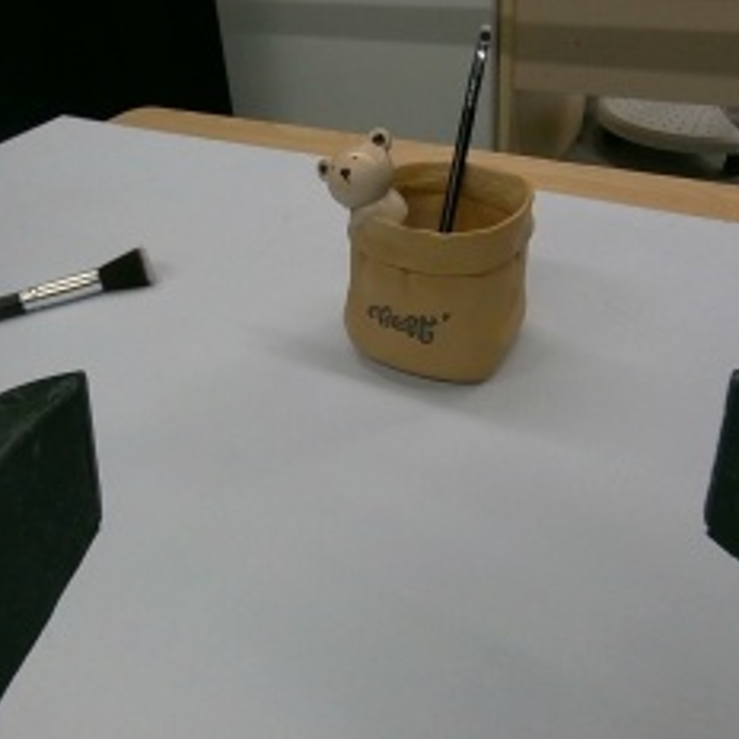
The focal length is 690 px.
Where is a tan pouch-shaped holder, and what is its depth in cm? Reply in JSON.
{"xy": [437, 301], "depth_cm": 28.1}
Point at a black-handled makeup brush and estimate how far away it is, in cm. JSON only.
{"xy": [122, 275], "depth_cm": 40.0}
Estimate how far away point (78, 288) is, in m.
0.400
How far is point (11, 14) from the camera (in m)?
1.356
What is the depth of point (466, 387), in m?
0.309
